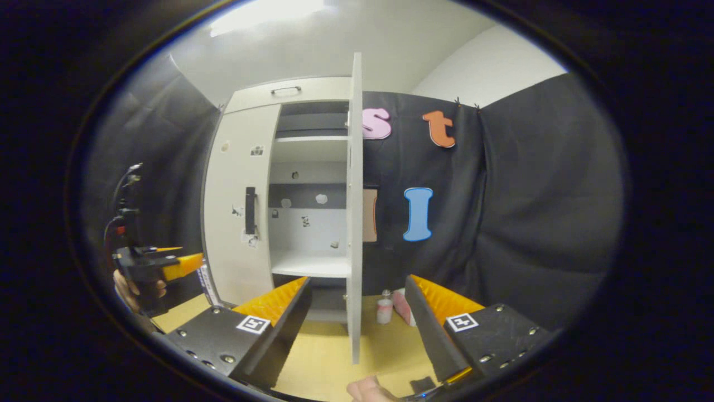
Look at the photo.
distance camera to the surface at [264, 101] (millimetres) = 462
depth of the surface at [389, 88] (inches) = 74.8
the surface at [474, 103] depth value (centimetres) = 87.2
